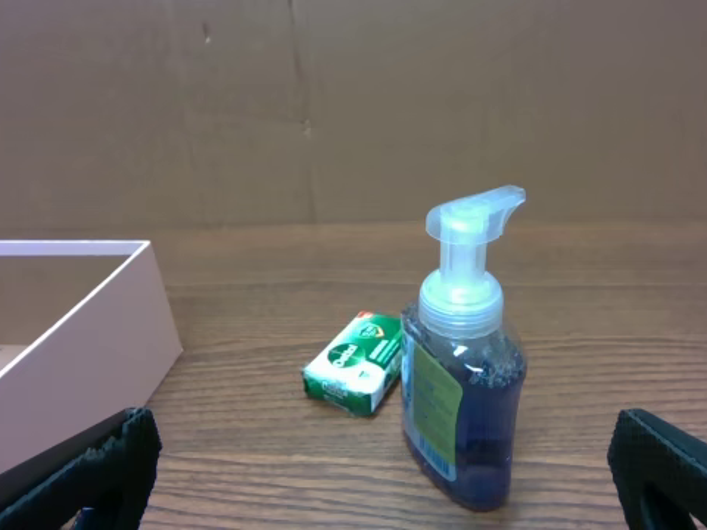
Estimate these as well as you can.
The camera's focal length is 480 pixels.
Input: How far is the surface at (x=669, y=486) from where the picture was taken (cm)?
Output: 7.4 centimeters
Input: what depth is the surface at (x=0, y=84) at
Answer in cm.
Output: 58.6 centimeters
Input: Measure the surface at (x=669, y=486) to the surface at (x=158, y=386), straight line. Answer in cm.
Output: 36.5 centimeters
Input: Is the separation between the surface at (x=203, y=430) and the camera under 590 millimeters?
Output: yes
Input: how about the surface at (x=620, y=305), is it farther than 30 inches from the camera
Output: no
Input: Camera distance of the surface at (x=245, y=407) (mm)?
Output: 349 millimeters
